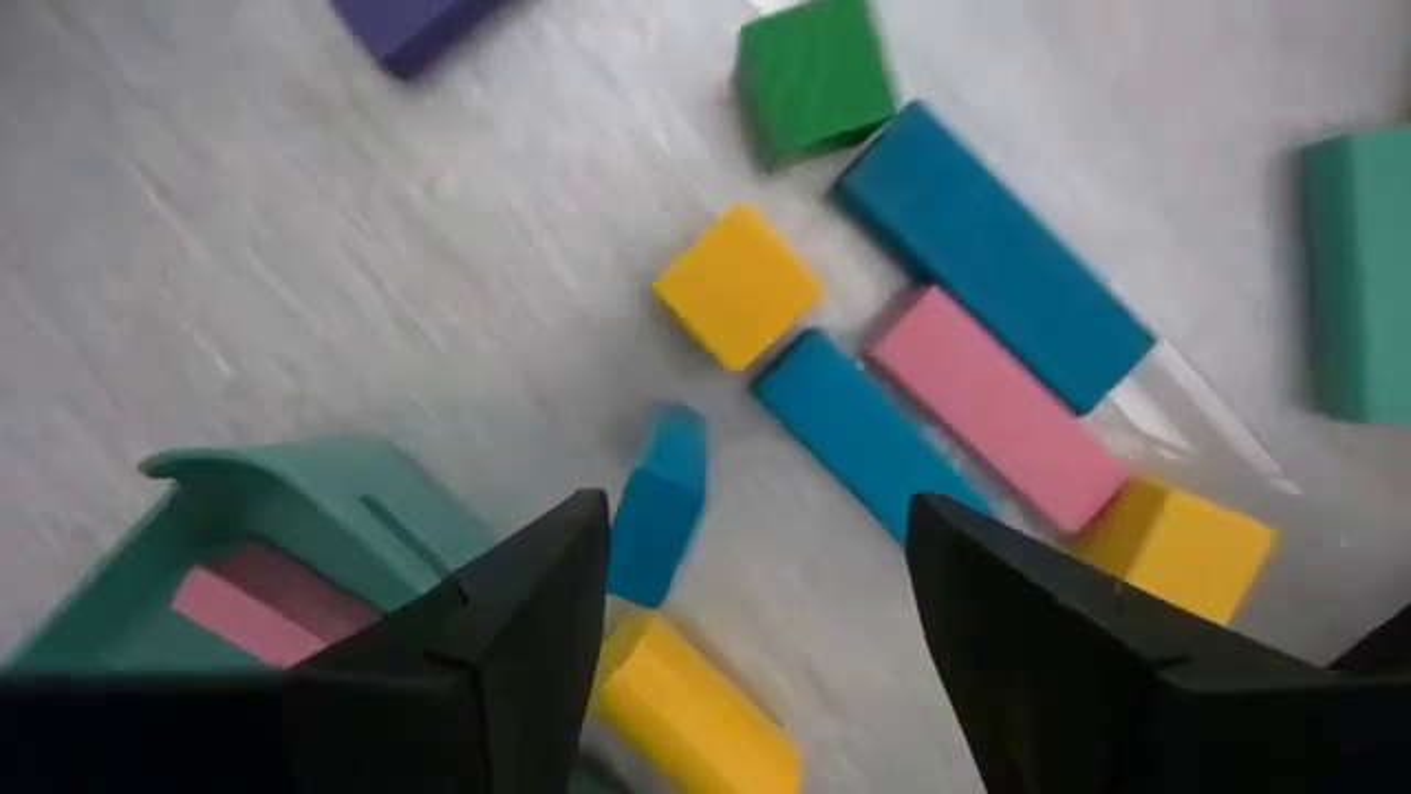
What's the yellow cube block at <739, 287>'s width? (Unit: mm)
31mm
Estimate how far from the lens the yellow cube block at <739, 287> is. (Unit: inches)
6.7in
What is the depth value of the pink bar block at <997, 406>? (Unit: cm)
18.9cm
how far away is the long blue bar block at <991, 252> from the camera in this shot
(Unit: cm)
18.4cm
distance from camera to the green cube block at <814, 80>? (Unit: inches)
6.4in
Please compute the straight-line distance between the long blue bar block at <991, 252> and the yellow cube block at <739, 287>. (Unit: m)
0.068m
